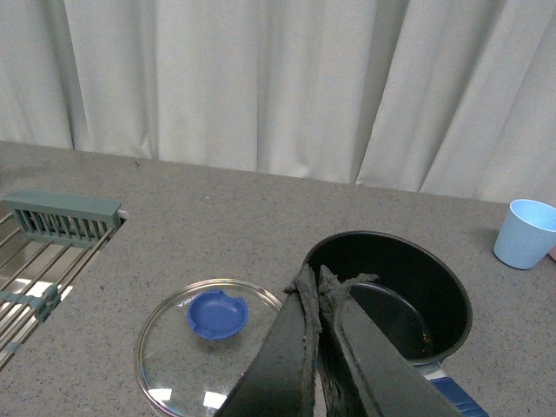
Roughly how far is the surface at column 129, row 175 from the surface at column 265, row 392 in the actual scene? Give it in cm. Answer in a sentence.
I get 67.0 cm.
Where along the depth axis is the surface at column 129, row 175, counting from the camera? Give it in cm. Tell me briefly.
65.8 cm from the camera.
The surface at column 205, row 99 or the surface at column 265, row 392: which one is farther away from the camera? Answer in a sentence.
The farther one is the surface at column 205, row 99.
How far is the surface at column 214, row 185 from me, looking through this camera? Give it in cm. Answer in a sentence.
The surface at column 214, row 185 sits about 64.4 cm away.
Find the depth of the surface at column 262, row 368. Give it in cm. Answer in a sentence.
Its depth is about 6.3 cm.
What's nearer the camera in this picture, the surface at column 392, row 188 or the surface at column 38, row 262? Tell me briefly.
The surface at column 38, row 262, I think.
